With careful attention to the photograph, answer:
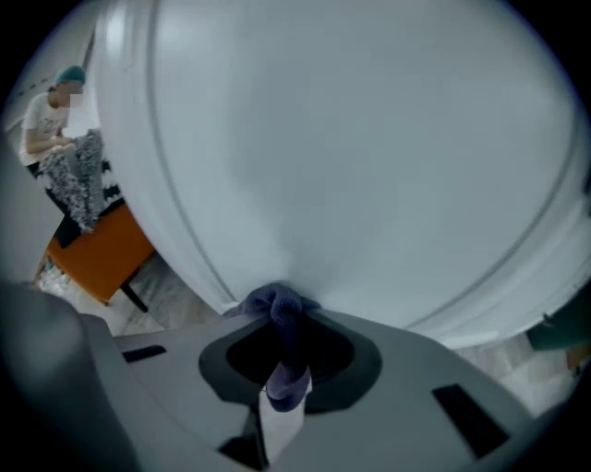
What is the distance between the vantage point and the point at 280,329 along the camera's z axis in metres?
0.084

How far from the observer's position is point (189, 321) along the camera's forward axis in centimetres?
35.5

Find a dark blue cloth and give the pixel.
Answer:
(276, 301)
